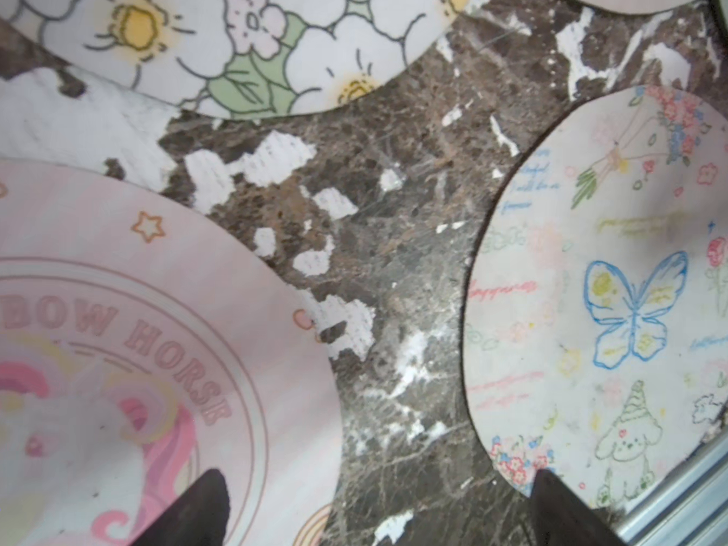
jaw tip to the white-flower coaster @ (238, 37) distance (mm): 125
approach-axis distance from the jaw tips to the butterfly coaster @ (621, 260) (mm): 86
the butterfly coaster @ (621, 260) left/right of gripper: right
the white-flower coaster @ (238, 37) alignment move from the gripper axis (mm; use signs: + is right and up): (-42, 99)
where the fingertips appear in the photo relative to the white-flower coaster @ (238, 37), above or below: below
